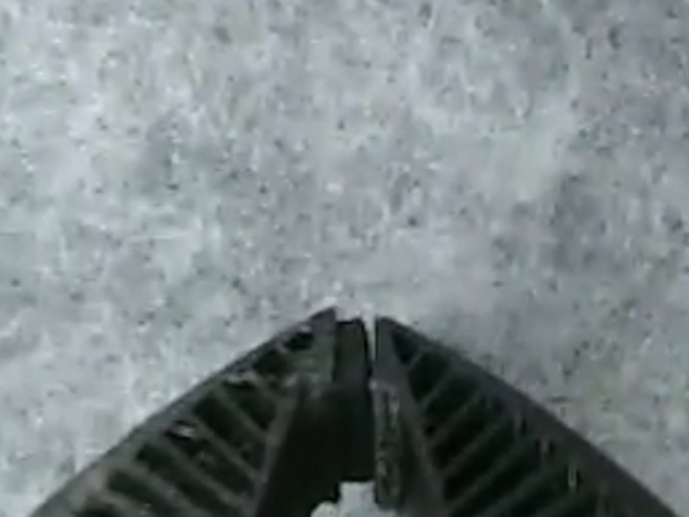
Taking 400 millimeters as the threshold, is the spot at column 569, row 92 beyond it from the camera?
No
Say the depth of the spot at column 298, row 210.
167 millimeters
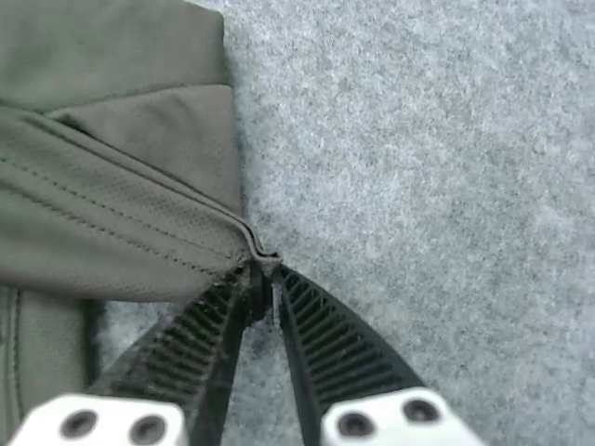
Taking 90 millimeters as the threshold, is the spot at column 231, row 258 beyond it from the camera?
Yes
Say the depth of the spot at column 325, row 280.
167 millimeters
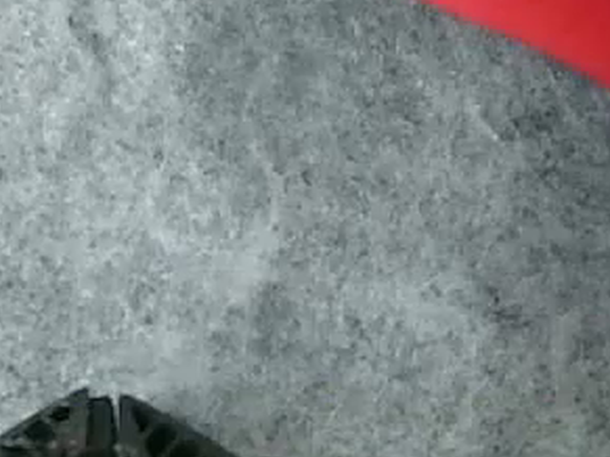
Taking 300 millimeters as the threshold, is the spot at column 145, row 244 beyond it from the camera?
No
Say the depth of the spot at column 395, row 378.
169 millimeters
